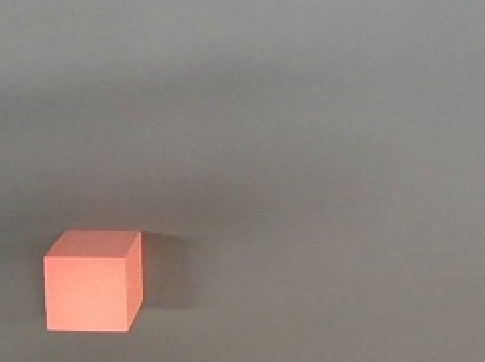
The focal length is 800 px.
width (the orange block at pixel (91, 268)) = 7.1 cm
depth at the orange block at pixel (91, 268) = 58.6 cm
